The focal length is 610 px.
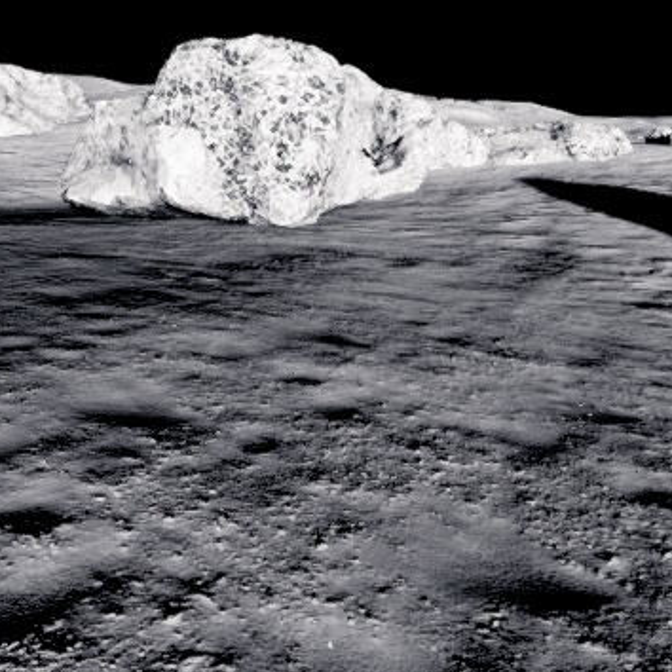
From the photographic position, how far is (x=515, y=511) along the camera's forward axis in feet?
19.6

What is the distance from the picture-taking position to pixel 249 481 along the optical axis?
227 inches

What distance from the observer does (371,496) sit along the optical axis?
584 centimetres

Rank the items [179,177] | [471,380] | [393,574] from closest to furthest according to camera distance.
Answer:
[393,574] → [471,380] → [179,177]

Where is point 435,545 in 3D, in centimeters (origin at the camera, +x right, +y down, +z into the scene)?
(77, 164, 529)

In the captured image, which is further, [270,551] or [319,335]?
[319,335]

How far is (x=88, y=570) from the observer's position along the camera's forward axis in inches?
173

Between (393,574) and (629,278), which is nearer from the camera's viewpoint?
(393,574)

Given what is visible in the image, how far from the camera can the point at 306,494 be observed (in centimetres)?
571

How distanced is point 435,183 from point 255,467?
33315mm

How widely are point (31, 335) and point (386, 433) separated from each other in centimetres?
542

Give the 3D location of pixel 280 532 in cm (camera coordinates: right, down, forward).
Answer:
(-47, 153, 513)

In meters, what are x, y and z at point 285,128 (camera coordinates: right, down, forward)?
(-1.88, -7.71, 21.49)

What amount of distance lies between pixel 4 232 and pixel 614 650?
19254 mm

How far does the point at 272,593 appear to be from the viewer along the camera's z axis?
448 centimetres

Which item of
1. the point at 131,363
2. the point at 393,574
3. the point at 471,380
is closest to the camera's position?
the point at 393,574

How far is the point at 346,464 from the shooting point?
634 cm

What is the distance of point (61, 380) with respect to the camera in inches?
289

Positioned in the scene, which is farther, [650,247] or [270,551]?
[650,247]

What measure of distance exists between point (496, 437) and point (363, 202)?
26.4 m

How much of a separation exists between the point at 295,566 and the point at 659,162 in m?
42.6

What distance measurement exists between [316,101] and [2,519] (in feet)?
64.8

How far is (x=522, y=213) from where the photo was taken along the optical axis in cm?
2784
